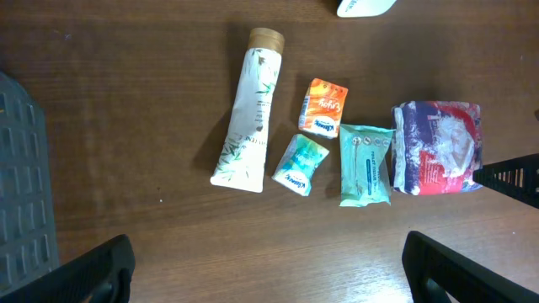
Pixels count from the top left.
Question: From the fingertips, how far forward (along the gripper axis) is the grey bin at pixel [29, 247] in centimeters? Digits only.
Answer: 12.3

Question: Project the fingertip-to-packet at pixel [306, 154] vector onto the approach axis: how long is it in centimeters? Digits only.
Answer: 25.7

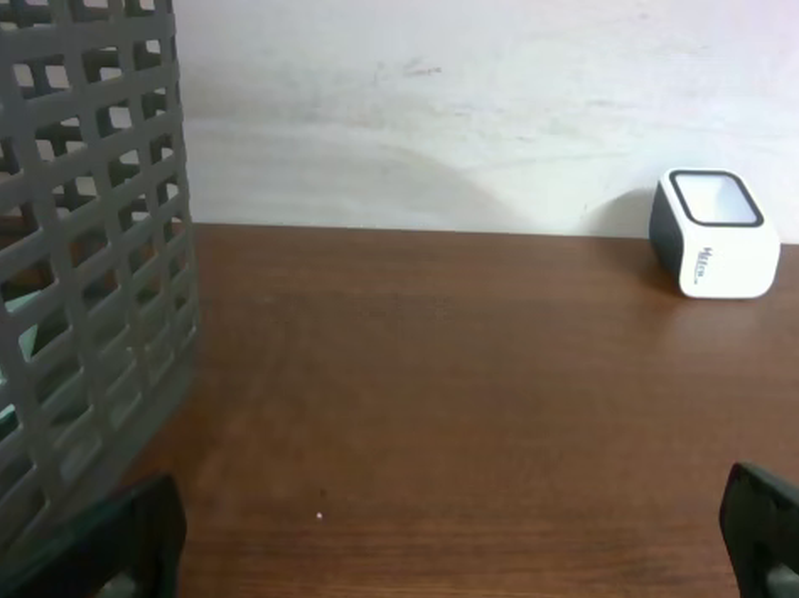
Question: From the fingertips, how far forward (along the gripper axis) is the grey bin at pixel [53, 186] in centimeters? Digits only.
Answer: 13.6

